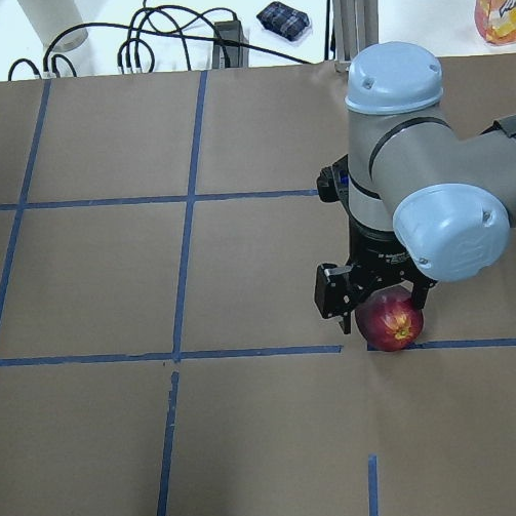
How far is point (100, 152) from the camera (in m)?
1.04
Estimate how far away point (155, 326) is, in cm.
91.0
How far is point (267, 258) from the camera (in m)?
0.95
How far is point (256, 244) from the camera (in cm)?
95.3
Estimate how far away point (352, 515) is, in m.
0.80
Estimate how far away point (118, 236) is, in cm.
98.1
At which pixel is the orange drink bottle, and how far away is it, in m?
(501, 17), 1.148 m
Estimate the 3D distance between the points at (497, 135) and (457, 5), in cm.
82.2
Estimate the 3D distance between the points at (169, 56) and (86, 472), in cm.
74.6
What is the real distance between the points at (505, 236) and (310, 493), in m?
0.41
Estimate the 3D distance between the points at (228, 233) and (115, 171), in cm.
20.7
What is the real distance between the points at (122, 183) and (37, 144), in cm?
15.5
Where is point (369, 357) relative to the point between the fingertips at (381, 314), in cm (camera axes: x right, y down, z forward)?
-1.2, 5.0, 5.0
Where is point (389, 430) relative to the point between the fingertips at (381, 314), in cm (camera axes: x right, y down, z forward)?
1.0, 13.5, 1.2
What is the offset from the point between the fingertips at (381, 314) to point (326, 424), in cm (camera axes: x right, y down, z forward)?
-6.3, 12.8, 1.8
